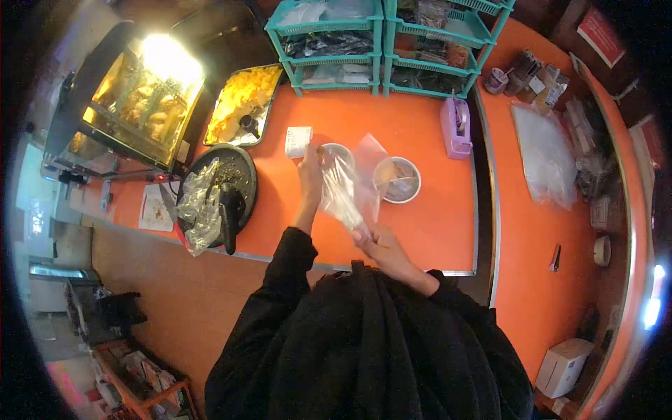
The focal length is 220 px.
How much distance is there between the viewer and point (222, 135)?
2.186ft

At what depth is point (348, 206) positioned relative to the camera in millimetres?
333

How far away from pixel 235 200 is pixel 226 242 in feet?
0.416

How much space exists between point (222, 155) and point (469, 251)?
2.818ft

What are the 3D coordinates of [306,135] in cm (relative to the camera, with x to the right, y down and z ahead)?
(-10.2, -25.2, 62.2)

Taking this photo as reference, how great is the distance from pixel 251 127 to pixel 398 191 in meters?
0.550

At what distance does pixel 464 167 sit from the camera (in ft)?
1.916

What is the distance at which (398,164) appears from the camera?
1.820 feet

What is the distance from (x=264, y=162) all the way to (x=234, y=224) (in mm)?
239

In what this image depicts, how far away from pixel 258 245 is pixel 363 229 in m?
0.422

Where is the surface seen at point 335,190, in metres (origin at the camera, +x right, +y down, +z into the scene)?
(-0.008, -0.045, 0.361)

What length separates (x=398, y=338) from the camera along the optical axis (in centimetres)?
34.0

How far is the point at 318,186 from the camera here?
1.271 ft

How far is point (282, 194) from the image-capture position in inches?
25.30

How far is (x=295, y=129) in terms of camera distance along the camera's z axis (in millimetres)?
629

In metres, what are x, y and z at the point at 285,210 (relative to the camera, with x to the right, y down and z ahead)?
(-0.163, -0.021, 0.635)

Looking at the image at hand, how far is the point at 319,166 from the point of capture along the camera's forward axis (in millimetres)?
401
